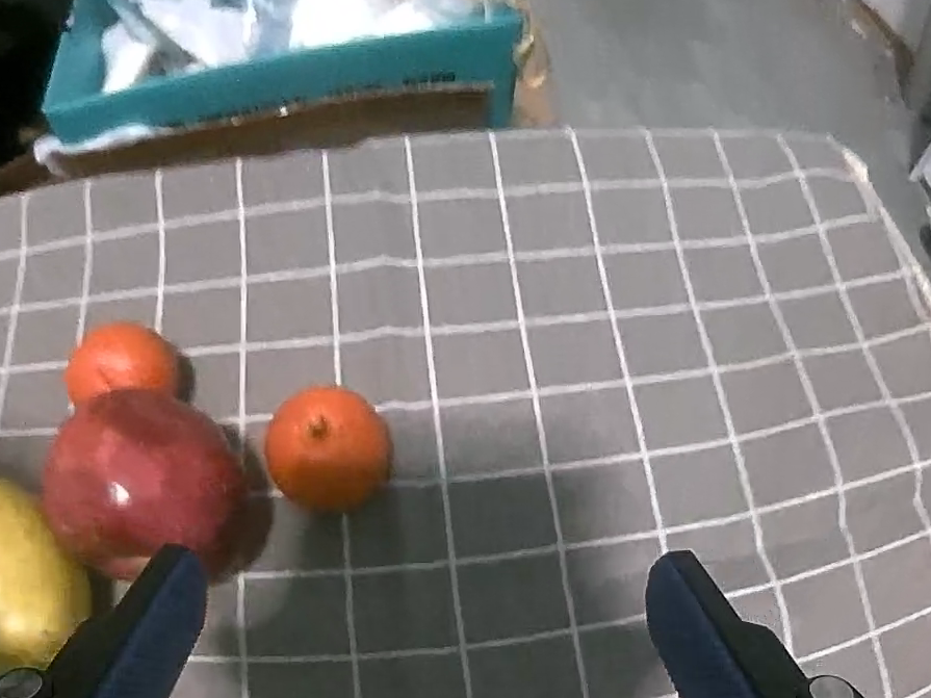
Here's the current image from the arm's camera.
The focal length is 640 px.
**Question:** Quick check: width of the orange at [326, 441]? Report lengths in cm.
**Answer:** 4.4

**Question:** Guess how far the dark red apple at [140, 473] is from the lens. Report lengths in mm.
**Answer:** 176

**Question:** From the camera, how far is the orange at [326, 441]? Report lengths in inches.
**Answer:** 8.4

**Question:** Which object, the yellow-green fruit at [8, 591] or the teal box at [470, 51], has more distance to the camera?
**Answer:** teal box

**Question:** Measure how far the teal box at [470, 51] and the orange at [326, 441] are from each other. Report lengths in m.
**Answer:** 0.322

